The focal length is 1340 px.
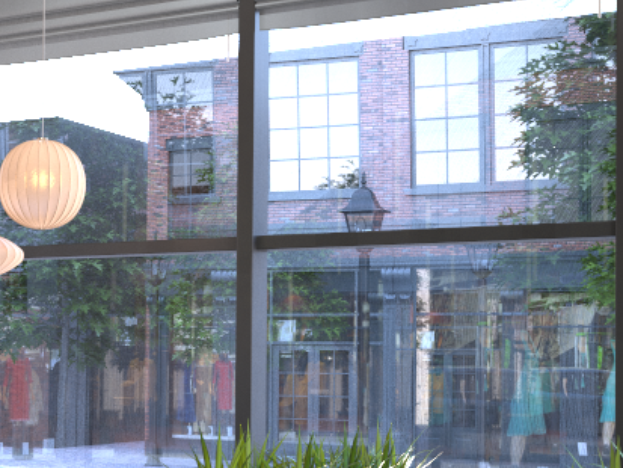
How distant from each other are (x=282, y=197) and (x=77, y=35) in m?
1.68

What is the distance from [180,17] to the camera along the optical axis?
7.89 m

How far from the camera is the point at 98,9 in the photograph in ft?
26.7

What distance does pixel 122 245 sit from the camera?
797 cm

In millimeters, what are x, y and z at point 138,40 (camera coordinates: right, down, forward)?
(-1039, -1157, 8031)

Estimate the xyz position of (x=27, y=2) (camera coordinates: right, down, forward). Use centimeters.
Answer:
(-176, -144, 829)

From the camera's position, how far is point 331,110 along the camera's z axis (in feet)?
25.2

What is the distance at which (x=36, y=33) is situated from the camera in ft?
27.2

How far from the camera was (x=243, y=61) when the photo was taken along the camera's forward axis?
770 centimetres

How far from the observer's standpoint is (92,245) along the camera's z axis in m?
8.05

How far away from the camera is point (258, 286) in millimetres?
7625

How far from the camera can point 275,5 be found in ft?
25.1

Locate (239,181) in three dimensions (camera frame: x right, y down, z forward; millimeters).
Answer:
(-414, -294, 7639)
